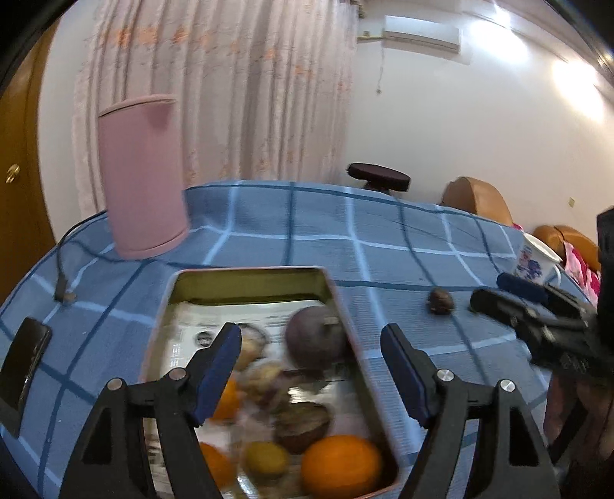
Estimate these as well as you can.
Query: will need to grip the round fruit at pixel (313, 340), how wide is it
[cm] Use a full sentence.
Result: Edge to edge, the round fruit at pixel (313, 340) spans 4.5 cm.
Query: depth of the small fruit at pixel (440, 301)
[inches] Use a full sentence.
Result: The small fruit at pixel (440, 301) is at a depth of 9.6 in.
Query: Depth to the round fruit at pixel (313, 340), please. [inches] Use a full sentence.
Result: The round fruit at pixel (313, 340) has a depth from the camera of 6.3 in.
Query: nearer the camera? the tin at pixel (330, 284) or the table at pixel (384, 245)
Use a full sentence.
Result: Comparing the tin at pixel (330, 284) and the table at pixel (384, 245), the smaller distance from the camera belongs to the tin.
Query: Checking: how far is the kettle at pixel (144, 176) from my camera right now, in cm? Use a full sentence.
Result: Looking through the camera, the kettle at pixel (144, 176) is about 23.6 cm away.
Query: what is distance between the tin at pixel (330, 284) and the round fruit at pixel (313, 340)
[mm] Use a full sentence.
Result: The estimated distance from the round fruit at pixel (313, 340) to the tin at pixel (330, 284) is 66 mm.
